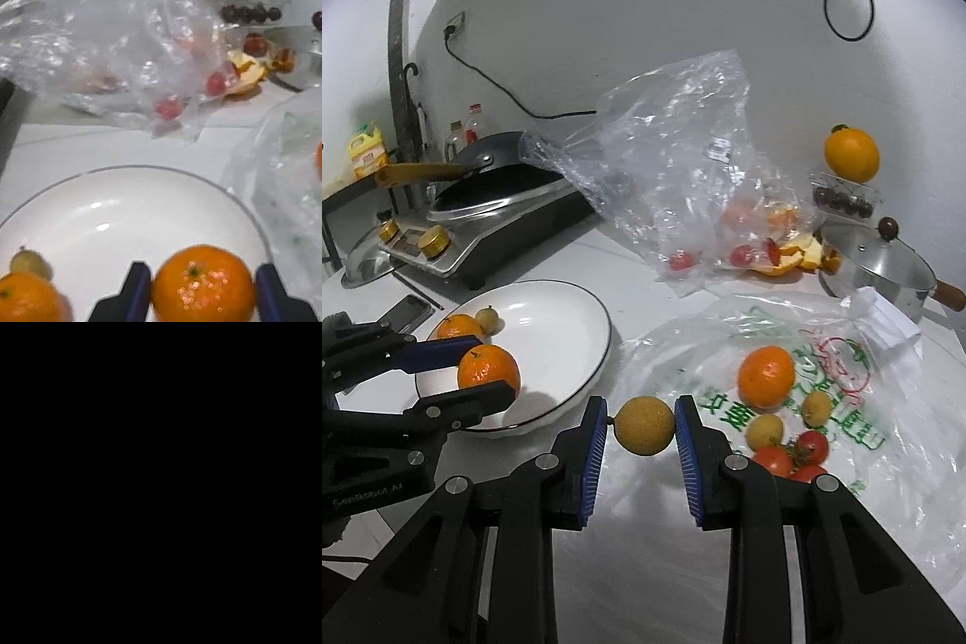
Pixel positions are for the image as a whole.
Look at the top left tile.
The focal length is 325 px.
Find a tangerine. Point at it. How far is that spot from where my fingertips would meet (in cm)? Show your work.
Where the fingertips would meet: at (199, 276), depth ≈ 13.1 cm
Tangerine: at (203, 295), depth ≈ 10.7 cm
Ahead = object depth - fingertip depth = 10.7 - 13.1 = -2.4 cm
Right of the fingertips ≈ 0.1 cm
Down from the fingertips ≈ 0.1 cm
Distance = sqrt(ahead^2 + right^2 + down^2) = sqrt((-2.4)^2 + 0.1^2 + 0.1^2) = 2.4 cm
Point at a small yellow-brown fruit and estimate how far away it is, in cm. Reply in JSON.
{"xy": [31, 263], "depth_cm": 17.0}
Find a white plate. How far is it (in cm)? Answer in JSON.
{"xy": [108, 215], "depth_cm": 22.5}
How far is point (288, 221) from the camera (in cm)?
22.5
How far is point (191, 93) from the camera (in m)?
0.343
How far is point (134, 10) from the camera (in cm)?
29.0
